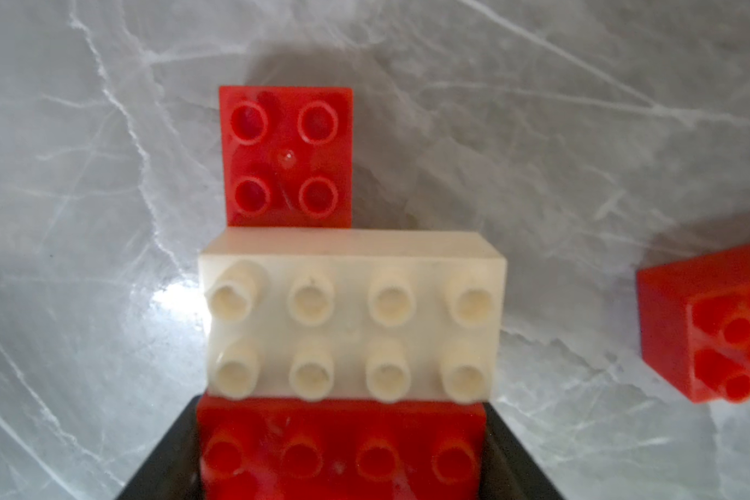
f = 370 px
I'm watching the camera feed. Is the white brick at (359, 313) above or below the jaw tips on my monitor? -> Above
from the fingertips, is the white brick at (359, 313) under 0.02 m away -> No
